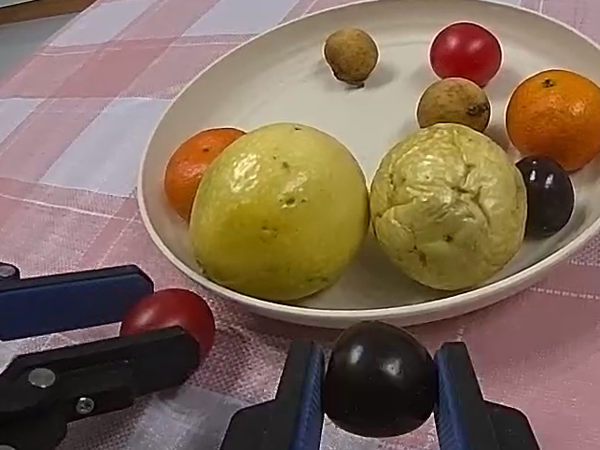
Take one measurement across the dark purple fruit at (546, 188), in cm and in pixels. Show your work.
Actual size ~ 2.5 cm
Opposite edges: (542, 157), (553, 234)
Size in the image = sqrt((553 - 542)**2 + (234 - 157)**2) = 78 px
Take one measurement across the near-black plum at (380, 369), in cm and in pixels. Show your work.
Actual size ~ 2.5 cm
Opposite edges: (380, 322), (380, 438)
Size in the image = 438 - 322 = 116 px
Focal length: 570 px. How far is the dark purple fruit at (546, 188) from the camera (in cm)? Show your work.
Distance = focal length * actual size / size in the image = 570 * 2.5 / 78 = 18.3 cm
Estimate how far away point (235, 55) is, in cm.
26.8
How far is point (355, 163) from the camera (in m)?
0.169
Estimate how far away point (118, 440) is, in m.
0.162
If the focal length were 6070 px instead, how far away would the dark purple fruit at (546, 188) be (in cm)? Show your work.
Distance = focal length * actual size / size in the image = 6070 * 2.5 / 78 = 194.6 cm
